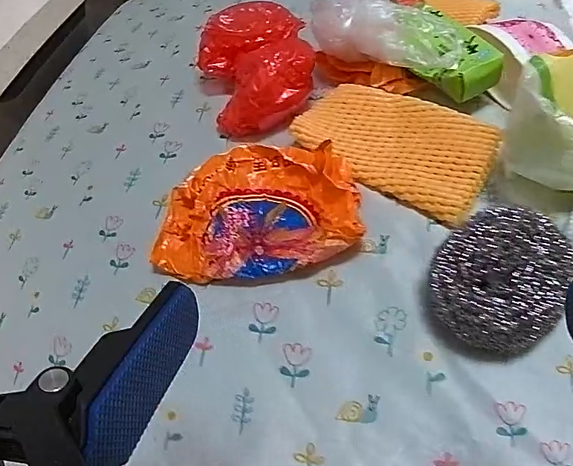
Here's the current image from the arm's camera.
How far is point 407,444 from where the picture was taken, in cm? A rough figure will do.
I'd say 19 centimeters.
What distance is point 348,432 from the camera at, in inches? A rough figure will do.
Roughly 8 inches from the viewpoint.
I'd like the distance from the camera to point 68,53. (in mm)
The depth is 496 millimeters.
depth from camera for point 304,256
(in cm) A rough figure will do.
I'd estimate 25 centimeters.
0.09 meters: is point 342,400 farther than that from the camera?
yes
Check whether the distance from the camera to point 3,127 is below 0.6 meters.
yes
